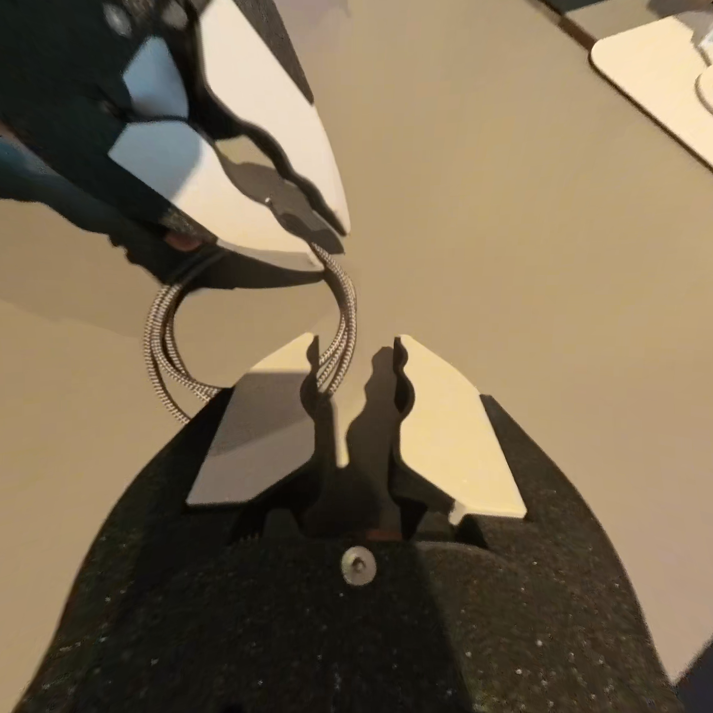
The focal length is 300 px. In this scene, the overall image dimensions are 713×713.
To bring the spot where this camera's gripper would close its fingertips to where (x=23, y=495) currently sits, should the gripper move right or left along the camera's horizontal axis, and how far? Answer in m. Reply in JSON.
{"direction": "left", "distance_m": 0.149}

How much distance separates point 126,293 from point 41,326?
44mm

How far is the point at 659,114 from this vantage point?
0.234 metres

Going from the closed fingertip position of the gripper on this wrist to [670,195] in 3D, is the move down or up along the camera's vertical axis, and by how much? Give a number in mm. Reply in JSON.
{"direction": "up", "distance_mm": 104}

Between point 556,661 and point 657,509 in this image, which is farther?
point 657,509

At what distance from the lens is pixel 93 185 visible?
0.101 meters

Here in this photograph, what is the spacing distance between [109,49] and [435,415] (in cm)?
14.4

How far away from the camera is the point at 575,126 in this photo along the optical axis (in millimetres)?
230

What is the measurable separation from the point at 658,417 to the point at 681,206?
159 millimetres

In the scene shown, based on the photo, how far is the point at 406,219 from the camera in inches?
7.66

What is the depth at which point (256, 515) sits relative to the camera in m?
0.063

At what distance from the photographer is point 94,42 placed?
0.087 m

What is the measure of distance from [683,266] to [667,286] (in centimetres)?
2.2

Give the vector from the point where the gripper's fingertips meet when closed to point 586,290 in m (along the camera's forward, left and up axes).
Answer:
(0.041, -0.142, 0.030)

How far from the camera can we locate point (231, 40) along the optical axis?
4.07 inches

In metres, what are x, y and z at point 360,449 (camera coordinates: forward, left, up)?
(0.148, -0.002, -0.046)

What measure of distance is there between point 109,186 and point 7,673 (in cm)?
18.7

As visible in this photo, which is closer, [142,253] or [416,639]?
[416,639]

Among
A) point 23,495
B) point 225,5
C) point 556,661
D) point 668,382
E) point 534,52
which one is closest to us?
point 556,661

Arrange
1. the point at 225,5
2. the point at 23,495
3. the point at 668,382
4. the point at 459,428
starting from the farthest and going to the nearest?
the point at 668,382, the point at 23,495, the point at 225,5, the point at 459,428

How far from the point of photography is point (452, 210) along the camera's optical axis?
199mm

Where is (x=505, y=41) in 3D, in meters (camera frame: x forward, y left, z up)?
(0.261, -0.130, 0.275)

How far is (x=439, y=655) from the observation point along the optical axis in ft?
0.131

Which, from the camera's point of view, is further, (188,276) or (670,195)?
(670,195)

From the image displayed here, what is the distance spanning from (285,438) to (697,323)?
9.82 inches

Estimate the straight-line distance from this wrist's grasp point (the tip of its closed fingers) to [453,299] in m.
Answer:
0.071

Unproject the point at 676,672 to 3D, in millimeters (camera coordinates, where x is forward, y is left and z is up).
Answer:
(125, -134, -132)
